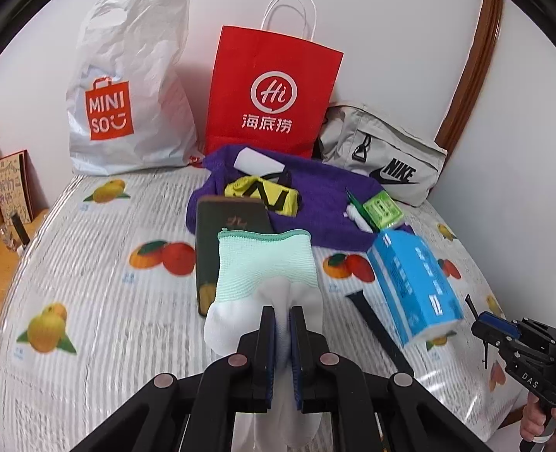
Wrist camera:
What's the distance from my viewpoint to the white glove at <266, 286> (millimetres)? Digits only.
129
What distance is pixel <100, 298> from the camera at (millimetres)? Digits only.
193
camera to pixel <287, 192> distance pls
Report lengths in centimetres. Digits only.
36.4
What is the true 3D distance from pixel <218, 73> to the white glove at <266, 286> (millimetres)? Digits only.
387
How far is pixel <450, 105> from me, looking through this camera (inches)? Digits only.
22.6
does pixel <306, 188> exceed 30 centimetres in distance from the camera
Yes
